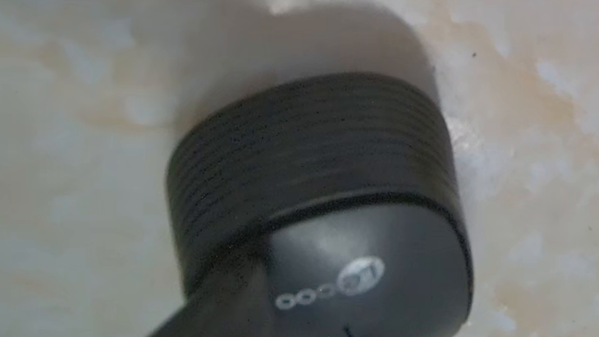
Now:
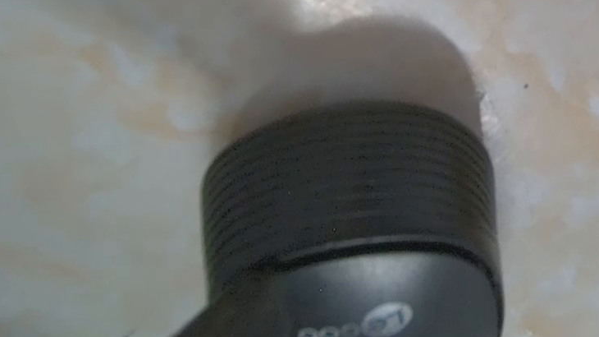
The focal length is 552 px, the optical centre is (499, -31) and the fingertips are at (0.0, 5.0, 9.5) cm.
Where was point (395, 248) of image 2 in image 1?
[361, 202]
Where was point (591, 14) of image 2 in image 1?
out of view
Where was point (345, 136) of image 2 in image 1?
[302, 110]
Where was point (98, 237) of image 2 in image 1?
[64, 245]
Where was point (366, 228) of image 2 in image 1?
[332, 186]
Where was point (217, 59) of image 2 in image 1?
[172, 50]
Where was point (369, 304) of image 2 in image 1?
[342, 261]
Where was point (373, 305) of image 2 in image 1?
[346, 261]
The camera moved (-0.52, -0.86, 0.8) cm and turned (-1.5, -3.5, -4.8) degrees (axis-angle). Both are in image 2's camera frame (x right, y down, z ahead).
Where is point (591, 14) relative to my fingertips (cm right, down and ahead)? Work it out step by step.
In image 1: out of view, so can't triangulate
Depth by eye: about 11.2 cm
Right of the camera = (x - centre x) * depth / focal length = (591 - 499) * 11.2 / 552 = 1.9 cm
Down from the camera = (y - centre y) * depth / focal length = (14 - (-31)) * 11.2 / 552 = 0.9 cm
From the fingertips = (right, down, depth) - fingertips = (1.9, 0.9, 11.2) - (0.0, 5.0, 9.5) = (1.9, -4.1, 1.7) cm
Would the fingertips close on that exact spot? no
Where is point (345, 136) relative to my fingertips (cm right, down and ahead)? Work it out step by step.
In image 1: (302, 110)
Lens distortion: small
With the camera's turn undone = (302, 110) rotated by (1.5, 3.5, 4.8) degrees = (330, 77)
Disparity in y = 77 - 136 = -59 px
Pixels from centre = 77 - (-31) = 108 px
Depth = (focal length * move down - pixels from centre * move ahead) / disparity = (552 * (-0.86) - 108 * 0.8) / (-59) = (-474.72 - 86.4) / (-59) = -561.12 / (-59) = 9.5 cm
Right of the camera: about -2.7 cm
Down from the camera: about 2.7 cm
From the fingertips = (right, down, depth) - fingertips = (-2.7, 2.7, 9.5) - (0.0, 5.0, 9.5) = (-2.7, -2.3, 0.0) cm
Would the fingertips close on that exact spot? no
